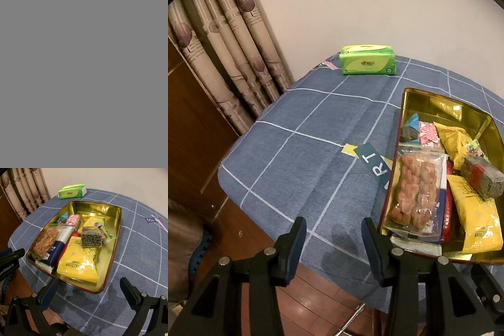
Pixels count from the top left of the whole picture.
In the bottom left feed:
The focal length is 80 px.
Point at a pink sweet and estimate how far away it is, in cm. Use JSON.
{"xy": [73, 220], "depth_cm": 21.0}
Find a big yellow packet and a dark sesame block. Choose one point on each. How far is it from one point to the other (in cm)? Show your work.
Big yellow packet: pixel (78, 261), depth ≈ 13.6 cm
Dark sesame block: pixel (91, 238), depth ≈ 13.8 cm
Offset in the image plane ≈ 4.5 cm
Depth offset = 13.8 − 13.6 = 0.2 cm
Straight-line distance = √(offset in the image plane² + depth offset²) = √(4.5² + 0.2²) = 4.5 cm
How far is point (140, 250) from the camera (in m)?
0.19
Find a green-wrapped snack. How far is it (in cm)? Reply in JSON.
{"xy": [107, 232], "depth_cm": 17.1}
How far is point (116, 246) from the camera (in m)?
0.14
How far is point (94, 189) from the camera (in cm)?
40.2
